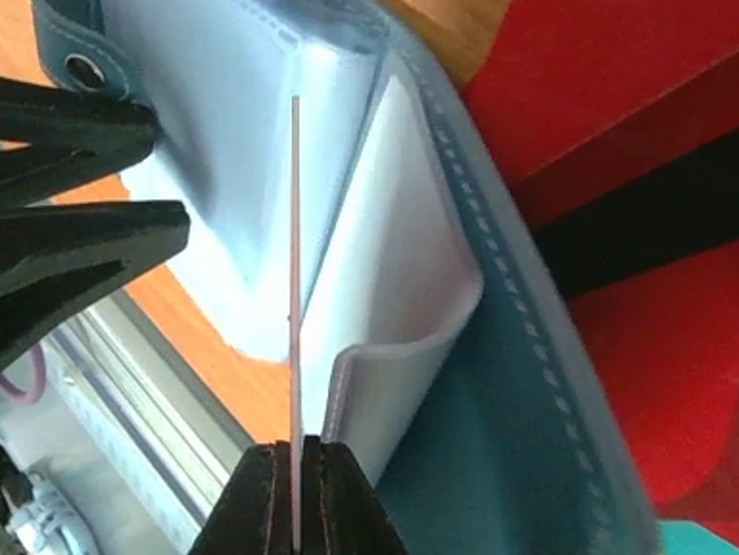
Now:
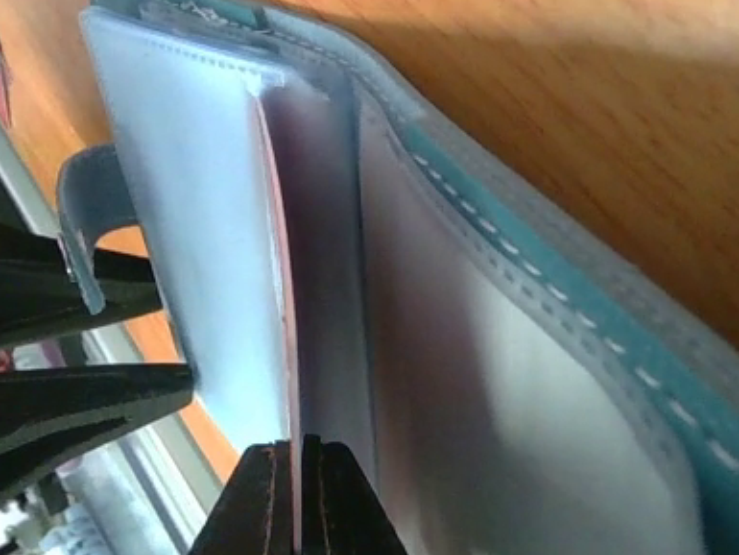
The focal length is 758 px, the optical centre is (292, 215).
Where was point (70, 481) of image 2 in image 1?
[34, 459]
